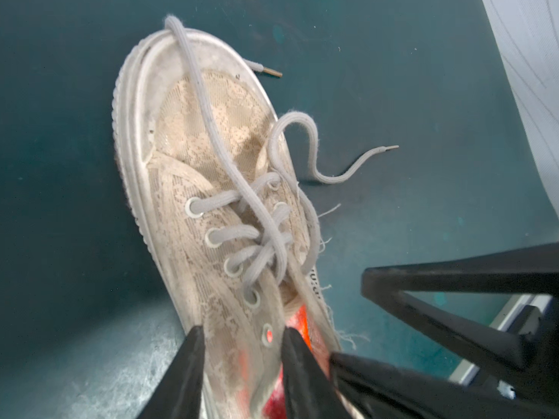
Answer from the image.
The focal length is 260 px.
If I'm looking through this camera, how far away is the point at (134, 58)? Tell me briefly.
I'd say 4.2 in.
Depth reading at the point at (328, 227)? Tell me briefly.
It's roughly 8.4 in from the lens.
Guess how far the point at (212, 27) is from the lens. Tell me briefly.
Roughly 6.8 in from the viewpoint.
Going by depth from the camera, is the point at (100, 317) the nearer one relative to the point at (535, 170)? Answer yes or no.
yes
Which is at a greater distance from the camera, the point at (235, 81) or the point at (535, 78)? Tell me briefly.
I think the point at (535, 78).
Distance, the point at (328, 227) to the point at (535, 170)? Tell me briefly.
It's about 15.7 in.
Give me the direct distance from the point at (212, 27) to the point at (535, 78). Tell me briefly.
I'd say 19.6 in.
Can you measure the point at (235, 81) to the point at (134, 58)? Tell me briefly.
About 1.9 in.
